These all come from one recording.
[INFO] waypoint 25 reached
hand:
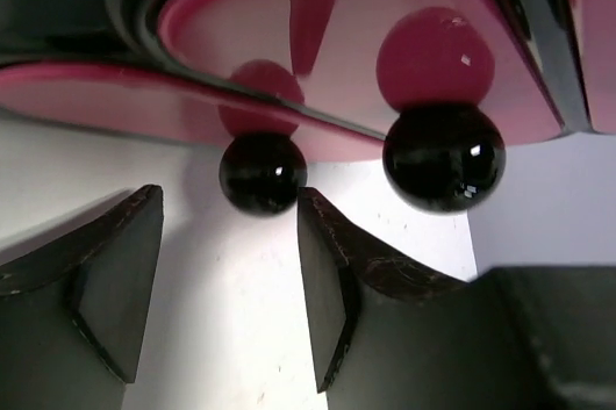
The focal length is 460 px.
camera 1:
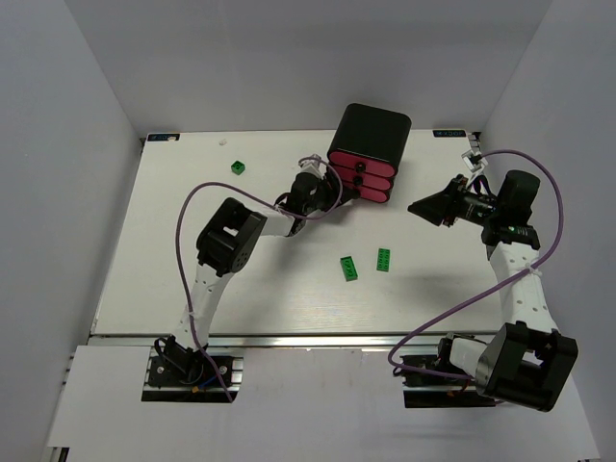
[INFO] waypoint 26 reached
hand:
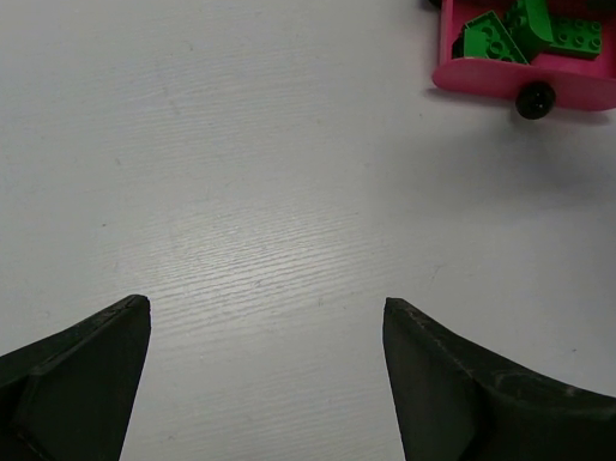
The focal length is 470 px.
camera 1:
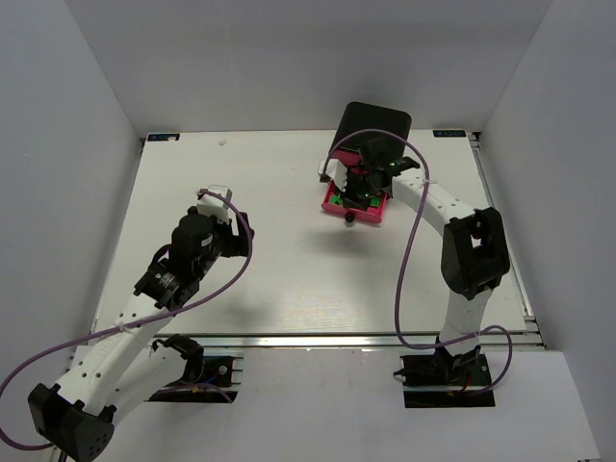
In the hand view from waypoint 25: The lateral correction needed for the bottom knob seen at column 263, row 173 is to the right.
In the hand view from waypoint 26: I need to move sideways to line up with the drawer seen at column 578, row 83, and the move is 25.1 cm right.
